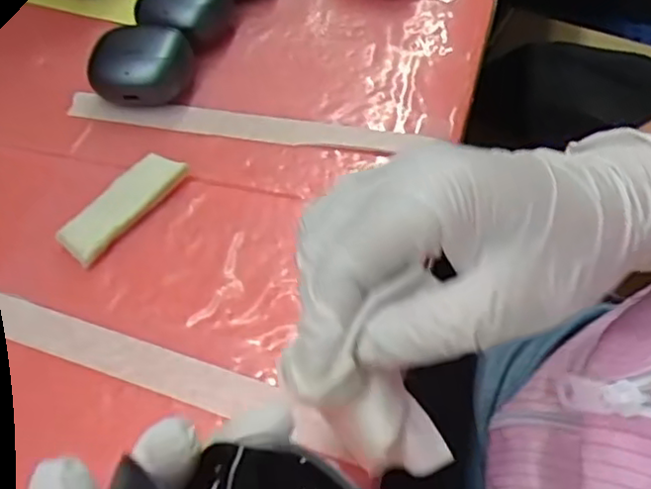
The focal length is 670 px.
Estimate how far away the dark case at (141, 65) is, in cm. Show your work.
Opposite edges: (87, 65), (194, 65)
Physical size ≈ 5.9 cm
Apparent size = 194 - 87 = 107 px
Depth = focal length * physical size / apparent size = 670 * 5.9 / 107 = 36.9 cm
